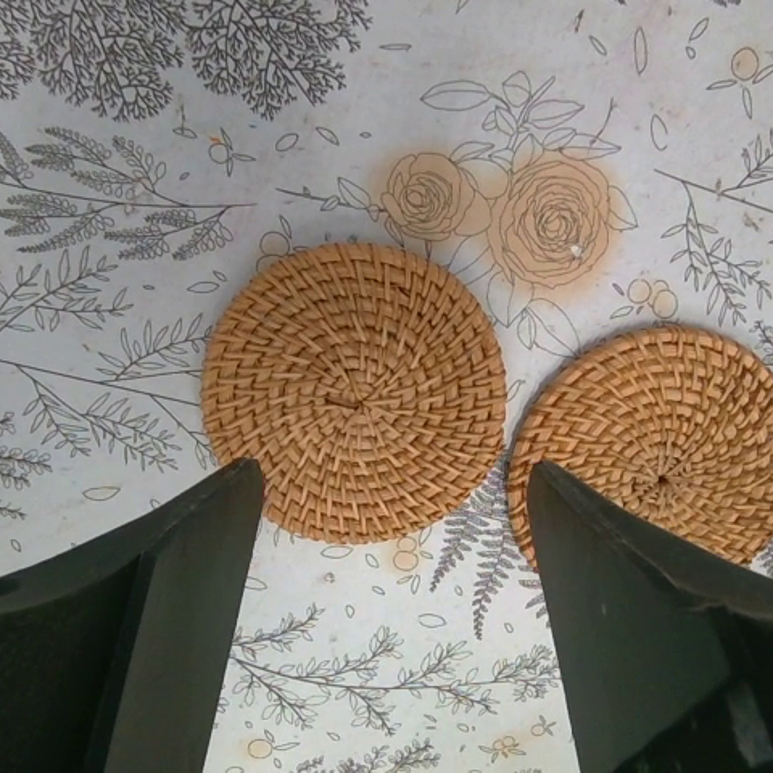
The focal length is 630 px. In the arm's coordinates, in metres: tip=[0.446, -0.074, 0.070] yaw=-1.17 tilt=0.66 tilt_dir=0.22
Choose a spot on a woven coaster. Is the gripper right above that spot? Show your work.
Woven coaster: pixel (356, 369)
Spot straight below the gripper: (372, 415)
Gap right in the picture ≈ -0.005 m
Gap up in the picture ≈ 0.015 m
Picture right, in the arm's axes = (cos(yaw), sin(yaw)) = (cos(-1.17), sin(-1.17)) = (0.390, -0.921)
Picture up, in the arm's axes = (-sin(yaw), cos(yaw)) = (0.921, 0.390)
Move = gap right × picture right + gap up × picture up = -0.005 × (0.390, -0.921) + 0.015 × (0.921, 0.390) = (0.012, 0.010) m
New position = tip + move = (0.446, -0.074) + (0.012, 0.010) = (0.458, -0.064) m
Length of the move = √(0.012² + 0.010²) = 0.016 m
Lined up (within 0.02 m)? 0.016 < 0.02, so yes
